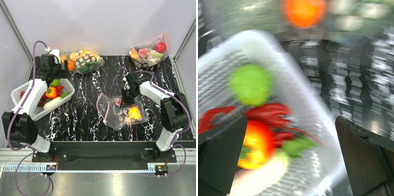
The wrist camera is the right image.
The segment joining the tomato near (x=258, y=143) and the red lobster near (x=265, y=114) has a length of 60 mm.
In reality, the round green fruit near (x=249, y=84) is 76 mm wide.
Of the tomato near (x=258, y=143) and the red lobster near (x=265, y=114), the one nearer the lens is the tomato.
